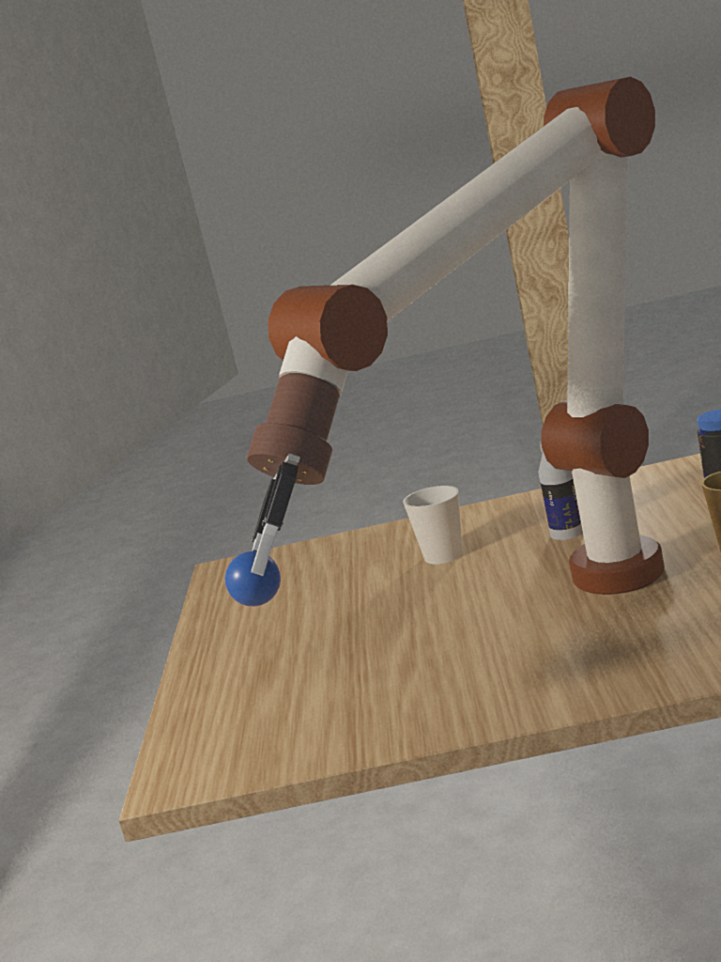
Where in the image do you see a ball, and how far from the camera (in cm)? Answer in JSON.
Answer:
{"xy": [252, 582], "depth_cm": 121.9}

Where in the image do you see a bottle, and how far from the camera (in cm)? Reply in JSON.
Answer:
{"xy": [559, 501], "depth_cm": 173.4}

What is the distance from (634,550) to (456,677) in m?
0.304

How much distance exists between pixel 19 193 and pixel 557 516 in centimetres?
382.7

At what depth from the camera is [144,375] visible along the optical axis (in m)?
5.764

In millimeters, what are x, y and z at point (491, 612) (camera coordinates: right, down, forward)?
(169, 169, 1577)

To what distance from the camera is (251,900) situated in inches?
85.75

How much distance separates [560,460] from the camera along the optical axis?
153.9cm

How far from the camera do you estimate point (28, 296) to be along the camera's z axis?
4938 mm

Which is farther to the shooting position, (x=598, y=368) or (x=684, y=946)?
(x=684, y=946)

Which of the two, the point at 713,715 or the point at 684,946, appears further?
the point at 684,946

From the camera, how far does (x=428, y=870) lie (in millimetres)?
2145

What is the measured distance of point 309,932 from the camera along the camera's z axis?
81.00 inches

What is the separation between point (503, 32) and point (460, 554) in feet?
5.972

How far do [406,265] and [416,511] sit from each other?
497mm

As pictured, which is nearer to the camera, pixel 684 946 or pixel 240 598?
pixel 240 598

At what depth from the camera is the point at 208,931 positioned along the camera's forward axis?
212.1 centimetres

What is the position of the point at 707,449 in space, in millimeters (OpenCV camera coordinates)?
(515, -47, 1808)

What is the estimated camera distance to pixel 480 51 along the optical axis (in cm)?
310.3
